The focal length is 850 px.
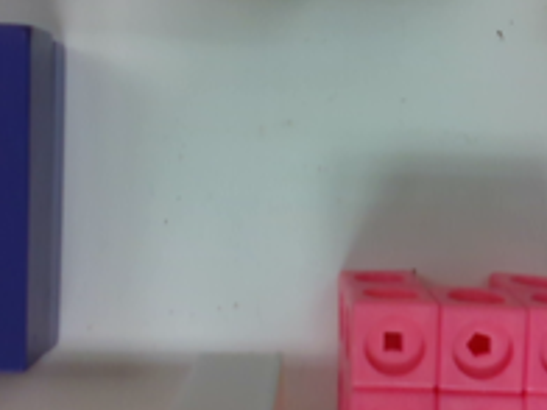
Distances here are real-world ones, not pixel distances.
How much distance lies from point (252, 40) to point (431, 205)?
0.213 ft

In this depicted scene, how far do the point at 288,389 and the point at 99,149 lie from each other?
0.081 meters

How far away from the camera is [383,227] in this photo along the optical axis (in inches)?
9.01

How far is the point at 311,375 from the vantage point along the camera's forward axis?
233mm

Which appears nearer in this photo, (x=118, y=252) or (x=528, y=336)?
(x=528, y=336)

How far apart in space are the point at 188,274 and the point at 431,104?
0.259 ft

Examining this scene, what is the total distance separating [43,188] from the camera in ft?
0.692

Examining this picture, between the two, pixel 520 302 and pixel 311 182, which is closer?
pixel 520 302

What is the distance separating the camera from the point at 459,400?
19.3 centimetres

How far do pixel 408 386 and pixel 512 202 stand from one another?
2.49 inches

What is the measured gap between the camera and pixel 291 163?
22.7 centimetres

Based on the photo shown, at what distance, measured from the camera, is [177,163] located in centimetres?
22.8

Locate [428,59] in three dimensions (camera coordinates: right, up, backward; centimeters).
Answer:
(4.1, 3.9, -22.4)

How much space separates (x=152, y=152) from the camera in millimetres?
228

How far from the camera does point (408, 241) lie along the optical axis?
0.752 ft

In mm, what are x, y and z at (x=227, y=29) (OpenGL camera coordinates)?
(-12, 46, -224)

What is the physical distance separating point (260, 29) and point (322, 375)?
9.4 centimetres

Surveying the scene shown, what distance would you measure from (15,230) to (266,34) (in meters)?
0.079

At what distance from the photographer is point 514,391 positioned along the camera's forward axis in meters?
0.192

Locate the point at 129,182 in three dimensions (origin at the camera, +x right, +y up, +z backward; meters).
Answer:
(-0.038, 0.006, -0.229)

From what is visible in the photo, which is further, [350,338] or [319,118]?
[319,118]
